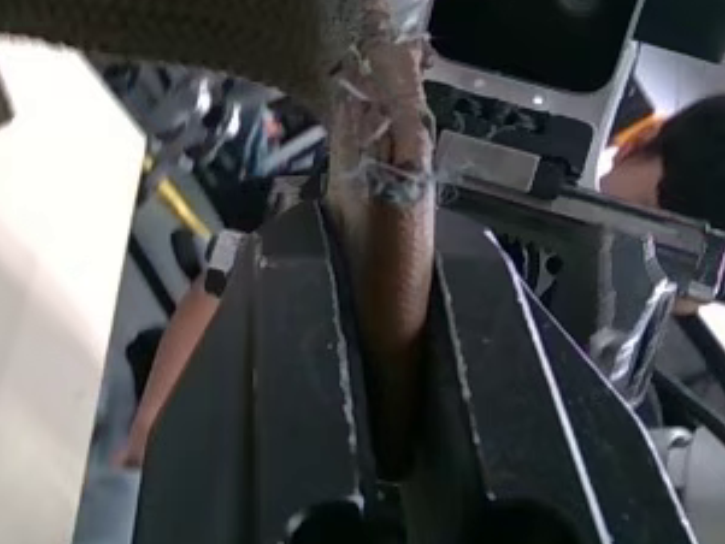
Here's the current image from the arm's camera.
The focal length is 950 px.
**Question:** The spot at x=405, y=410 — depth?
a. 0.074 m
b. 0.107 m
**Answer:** a

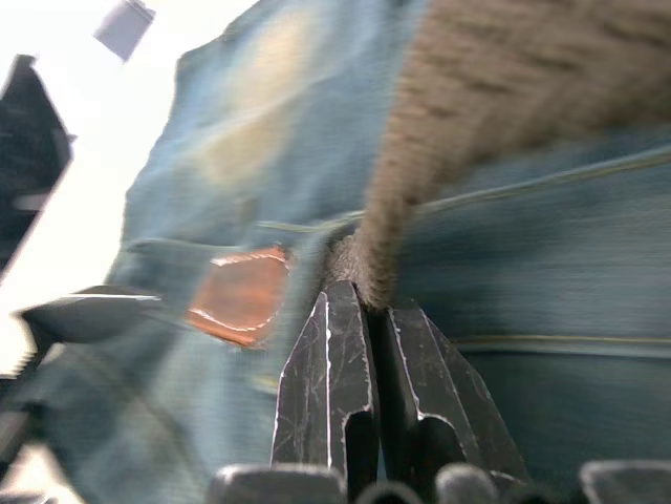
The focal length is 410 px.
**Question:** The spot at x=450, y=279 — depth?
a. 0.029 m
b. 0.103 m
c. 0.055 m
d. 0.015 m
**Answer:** b

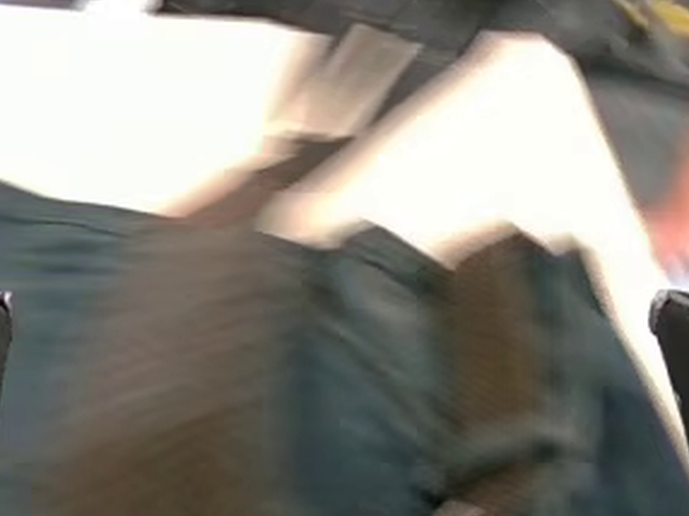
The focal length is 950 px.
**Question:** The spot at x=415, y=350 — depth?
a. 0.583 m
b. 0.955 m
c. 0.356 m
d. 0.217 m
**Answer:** c

